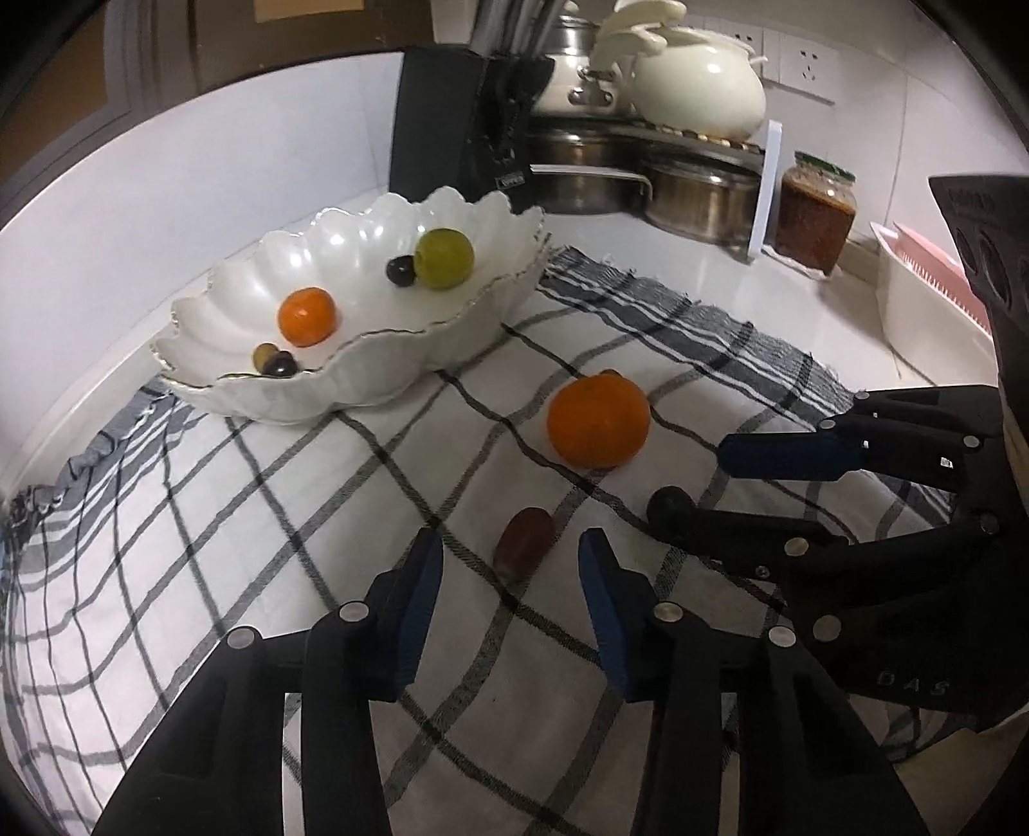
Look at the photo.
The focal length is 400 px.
1. The length of the red-brown fruit is what, in cm? Format: JSON
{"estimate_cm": 3.3}
2. Compute the norm of the vector from the sauce jar near column 816, row 216 to the red-brown fruit near column 524, row 543. (Unit: cm) Format: JSON
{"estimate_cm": 47.3}
3. Compute the depth of the sauce jar in camera coordinates. (Unit: cm) Format: JSON
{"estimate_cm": 29.4}
4. How far back from the lens is the red-brown fruit, in cm? Format: JSON
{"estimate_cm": 14.7}
